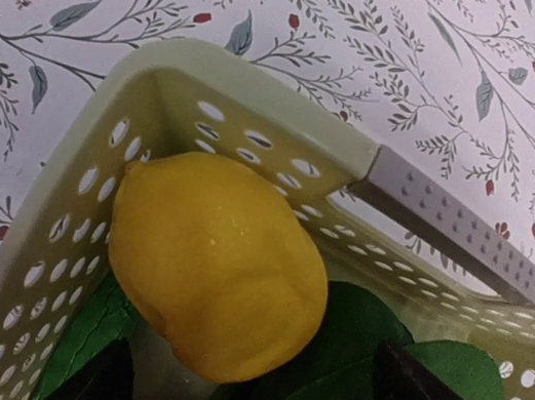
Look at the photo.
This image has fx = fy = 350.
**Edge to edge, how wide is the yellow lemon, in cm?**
For the yellow lemon, the width is 5.2 centimetres.

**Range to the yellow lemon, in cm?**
The yellow lemon appears at a camera distance of 8.6 centimetres.

